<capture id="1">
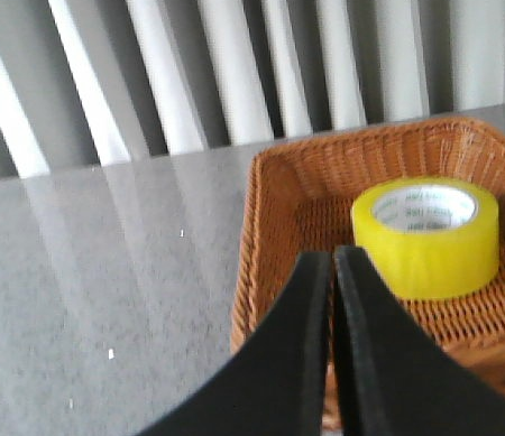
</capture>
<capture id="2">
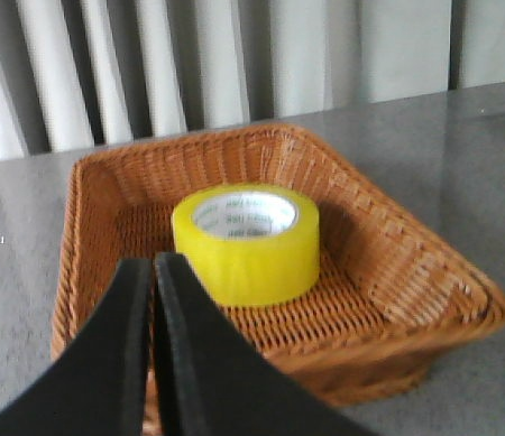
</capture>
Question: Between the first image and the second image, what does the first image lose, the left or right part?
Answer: right

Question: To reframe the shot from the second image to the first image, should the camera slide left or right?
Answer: left

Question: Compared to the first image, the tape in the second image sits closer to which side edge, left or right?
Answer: left

